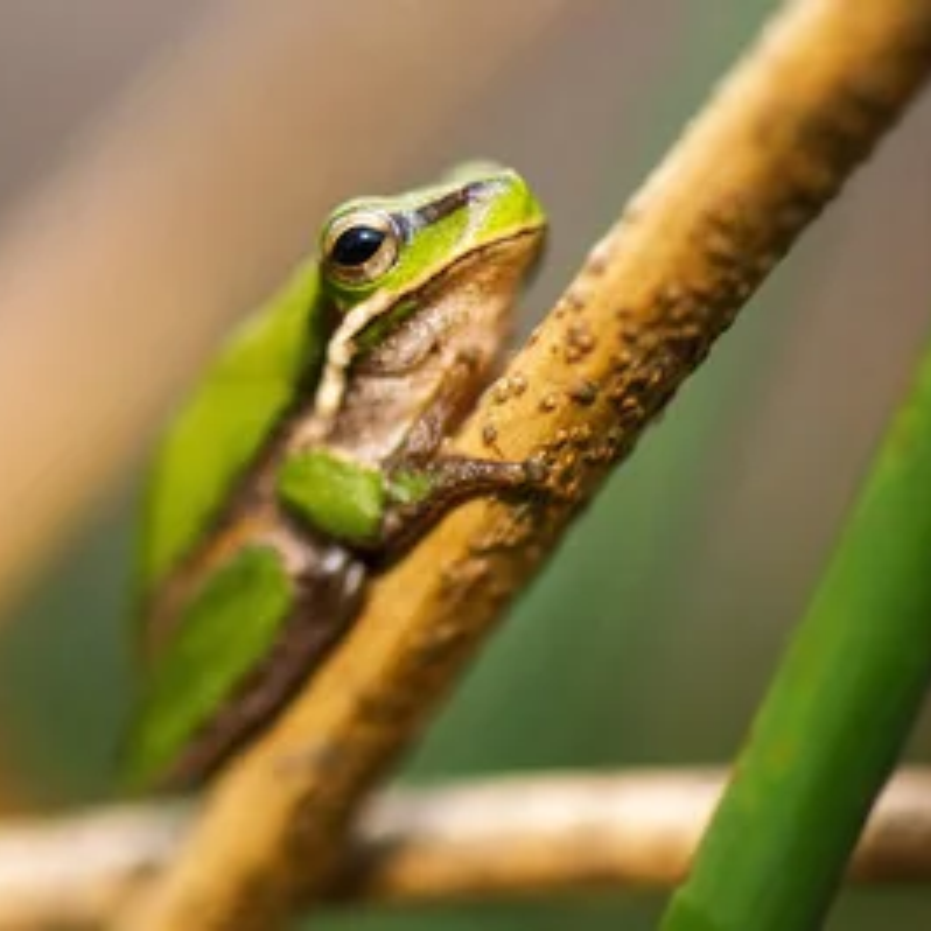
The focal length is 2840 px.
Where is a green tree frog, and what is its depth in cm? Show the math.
Position in the image: (320, 456)
Opposite edges: (131, 785), (488, 169)
Size in the image = √((488 - 131)² + (785 - 169)²) = 712 px
Real size ≈ 2.6 cm
Depth = focal length · real size / size in the image = 2840 · 2.6 / 712 = 10.4 cm
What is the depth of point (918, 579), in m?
0.073
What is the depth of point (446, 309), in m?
0.101
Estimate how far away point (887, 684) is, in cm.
7.4
